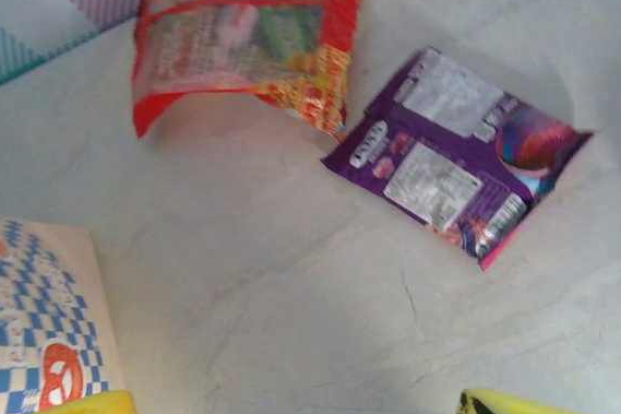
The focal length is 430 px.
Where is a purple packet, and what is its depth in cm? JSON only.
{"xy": [448, 145], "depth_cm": 33.4}
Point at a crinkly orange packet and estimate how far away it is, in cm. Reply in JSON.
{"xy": [275, 44], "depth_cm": 35.9}
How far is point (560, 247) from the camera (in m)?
0.325
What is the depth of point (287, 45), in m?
0.356
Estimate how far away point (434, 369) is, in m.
0.335
